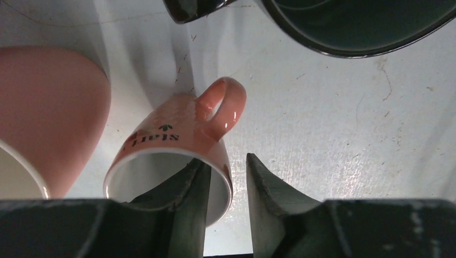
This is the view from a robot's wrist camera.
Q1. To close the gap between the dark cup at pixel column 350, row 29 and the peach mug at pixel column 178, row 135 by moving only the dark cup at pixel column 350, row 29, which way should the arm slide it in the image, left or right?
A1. Left

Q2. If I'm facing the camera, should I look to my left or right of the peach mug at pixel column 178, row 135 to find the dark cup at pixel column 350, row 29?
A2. Left

